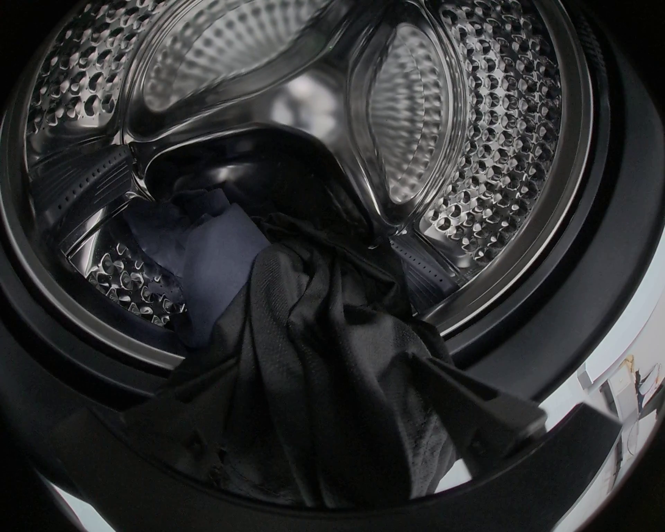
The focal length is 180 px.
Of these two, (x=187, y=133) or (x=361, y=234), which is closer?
(x=187, y=133)

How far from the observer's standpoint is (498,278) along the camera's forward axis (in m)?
0.105

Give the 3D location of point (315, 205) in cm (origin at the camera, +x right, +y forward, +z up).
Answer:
(-2.7, 27.2, 9.3)

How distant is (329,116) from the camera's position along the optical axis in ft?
0.561

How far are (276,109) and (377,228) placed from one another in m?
0.233

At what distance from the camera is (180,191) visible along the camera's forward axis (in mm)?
184

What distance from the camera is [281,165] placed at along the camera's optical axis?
0.725 ft

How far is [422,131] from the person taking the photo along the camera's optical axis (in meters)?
0.219

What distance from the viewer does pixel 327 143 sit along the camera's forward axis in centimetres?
19.4

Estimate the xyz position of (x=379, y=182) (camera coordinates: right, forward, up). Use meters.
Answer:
(0.071, 0.255, 0.128)

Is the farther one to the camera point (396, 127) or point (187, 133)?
point (396, 127)

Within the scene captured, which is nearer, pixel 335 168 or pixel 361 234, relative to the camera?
pixel 335 168

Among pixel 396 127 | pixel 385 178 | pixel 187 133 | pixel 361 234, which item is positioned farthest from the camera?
pixel 361 234

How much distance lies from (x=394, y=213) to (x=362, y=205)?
0.229 feet

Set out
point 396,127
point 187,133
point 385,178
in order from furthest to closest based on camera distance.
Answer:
1. point 385,178
2. point 396,127
3. point 187,133

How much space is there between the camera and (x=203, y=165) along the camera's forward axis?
0.189 m

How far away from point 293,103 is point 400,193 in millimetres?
213

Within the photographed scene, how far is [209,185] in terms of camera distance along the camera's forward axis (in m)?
0.204

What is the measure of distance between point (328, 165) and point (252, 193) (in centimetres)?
11.4

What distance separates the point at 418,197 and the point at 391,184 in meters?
0.060

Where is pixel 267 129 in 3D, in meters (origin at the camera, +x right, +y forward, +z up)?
(-0.075, 0.170, 0.158)

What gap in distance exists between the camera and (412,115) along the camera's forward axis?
0.199m

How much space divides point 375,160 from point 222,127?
20.1 centimetres
